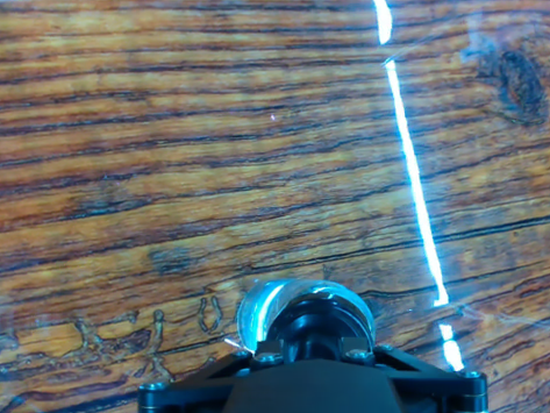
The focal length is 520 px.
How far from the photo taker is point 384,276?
1.527 ft

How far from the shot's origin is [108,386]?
1.228 ft

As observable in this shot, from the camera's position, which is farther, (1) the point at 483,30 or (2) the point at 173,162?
(1) the point at 483,30

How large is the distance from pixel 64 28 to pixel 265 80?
0.496 feet

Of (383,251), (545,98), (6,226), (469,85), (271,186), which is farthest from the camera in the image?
(545,98)

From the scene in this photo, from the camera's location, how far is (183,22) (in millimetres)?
417

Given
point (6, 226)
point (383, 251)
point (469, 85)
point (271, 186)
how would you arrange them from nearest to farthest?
point (6, 226), point (271, 186), point (383, 251), point (469, 85)

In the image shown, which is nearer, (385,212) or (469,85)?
(385,212)

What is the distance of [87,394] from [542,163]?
48.8cm

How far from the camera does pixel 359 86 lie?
474mm

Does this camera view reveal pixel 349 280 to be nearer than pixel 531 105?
Yes

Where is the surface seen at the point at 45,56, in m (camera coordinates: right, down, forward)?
(-0.157, -0.103, 0.378)

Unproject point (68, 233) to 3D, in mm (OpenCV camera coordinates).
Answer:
(-141, 18, 374)

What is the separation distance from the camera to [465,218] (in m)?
0.51

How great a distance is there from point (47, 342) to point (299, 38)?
1.001 ft

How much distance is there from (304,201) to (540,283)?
28.4cm

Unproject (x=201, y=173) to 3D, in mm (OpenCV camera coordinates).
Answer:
(-56, -25, 412)

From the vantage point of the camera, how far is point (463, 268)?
50.0 cm

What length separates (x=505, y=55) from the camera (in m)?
0.55

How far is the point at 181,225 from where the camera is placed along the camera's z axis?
1.322 feet

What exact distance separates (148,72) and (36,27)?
0.08m

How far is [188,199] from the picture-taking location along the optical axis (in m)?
0.41

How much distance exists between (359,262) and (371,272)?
15mm
